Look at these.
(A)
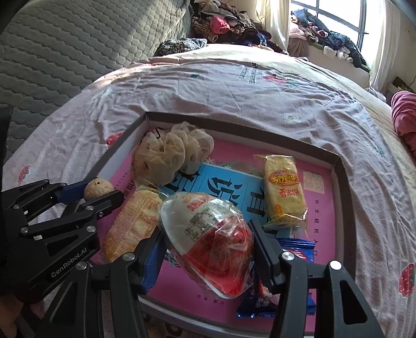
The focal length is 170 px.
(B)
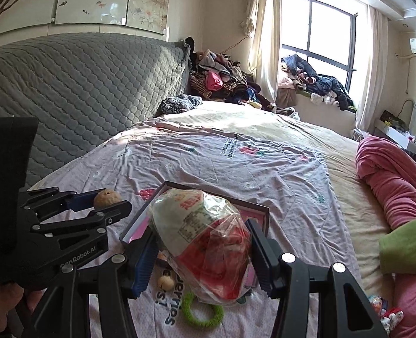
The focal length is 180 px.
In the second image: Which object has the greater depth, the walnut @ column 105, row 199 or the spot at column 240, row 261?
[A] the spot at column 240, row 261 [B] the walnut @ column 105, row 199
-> [B] the walnut @ column 105, row 199
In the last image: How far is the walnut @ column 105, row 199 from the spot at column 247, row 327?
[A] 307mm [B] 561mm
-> [A] 307mm
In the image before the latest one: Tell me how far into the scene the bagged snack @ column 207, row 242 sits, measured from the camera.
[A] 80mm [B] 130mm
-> [A] 80mm
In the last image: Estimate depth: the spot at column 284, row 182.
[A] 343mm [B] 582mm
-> [B] 582mm
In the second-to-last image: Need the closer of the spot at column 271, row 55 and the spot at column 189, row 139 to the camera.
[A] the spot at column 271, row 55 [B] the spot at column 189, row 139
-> [B] the spot at column 189, row 139
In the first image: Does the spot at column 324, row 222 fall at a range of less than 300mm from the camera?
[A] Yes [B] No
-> [A] Yes
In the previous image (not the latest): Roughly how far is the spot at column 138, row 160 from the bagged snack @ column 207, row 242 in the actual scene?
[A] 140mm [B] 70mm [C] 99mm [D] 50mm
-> [A] 140mm
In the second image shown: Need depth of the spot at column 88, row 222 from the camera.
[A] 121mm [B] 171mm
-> [A] 121mm
